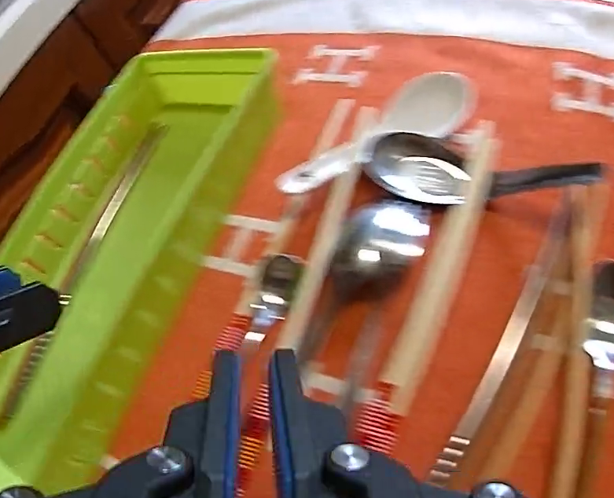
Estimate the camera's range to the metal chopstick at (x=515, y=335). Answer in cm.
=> 19.6 centimeters.
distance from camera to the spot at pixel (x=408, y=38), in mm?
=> 311 millimeters.
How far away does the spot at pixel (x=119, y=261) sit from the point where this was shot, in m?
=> 0.277 meters.
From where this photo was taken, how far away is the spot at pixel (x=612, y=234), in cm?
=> 20.5 centimeters.
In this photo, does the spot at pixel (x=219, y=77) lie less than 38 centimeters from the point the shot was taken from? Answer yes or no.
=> Yes.
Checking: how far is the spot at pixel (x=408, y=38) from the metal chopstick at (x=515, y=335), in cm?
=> 21.7 centimeters.
